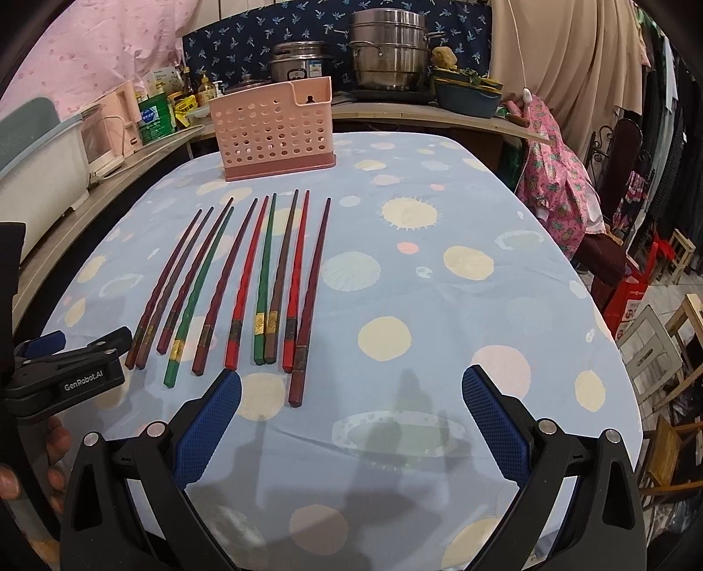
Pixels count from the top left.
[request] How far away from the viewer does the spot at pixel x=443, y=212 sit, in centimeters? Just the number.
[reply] 28
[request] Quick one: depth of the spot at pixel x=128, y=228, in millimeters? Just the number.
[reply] 322
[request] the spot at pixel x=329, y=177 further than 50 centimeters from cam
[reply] nope
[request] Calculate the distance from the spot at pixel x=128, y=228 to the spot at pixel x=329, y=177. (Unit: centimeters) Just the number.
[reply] 34
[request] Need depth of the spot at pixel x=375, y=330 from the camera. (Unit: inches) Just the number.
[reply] 7
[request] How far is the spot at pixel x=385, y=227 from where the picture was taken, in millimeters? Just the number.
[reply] 265
